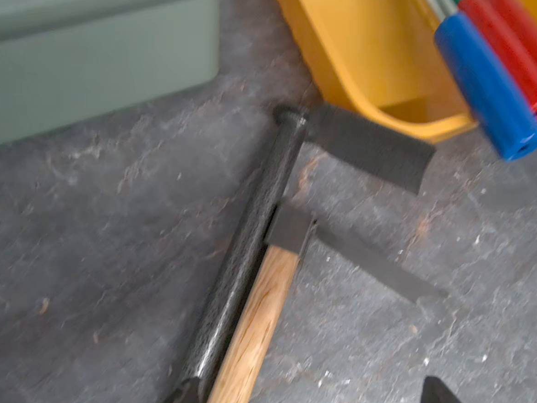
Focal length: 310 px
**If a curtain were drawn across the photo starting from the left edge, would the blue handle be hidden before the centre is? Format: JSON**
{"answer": "no"}

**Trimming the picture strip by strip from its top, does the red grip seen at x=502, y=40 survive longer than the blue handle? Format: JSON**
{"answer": "no"}

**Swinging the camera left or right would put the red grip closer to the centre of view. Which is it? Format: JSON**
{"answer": "right"}

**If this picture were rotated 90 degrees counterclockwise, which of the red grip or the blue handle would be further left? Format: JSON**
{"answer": "the red grip"}

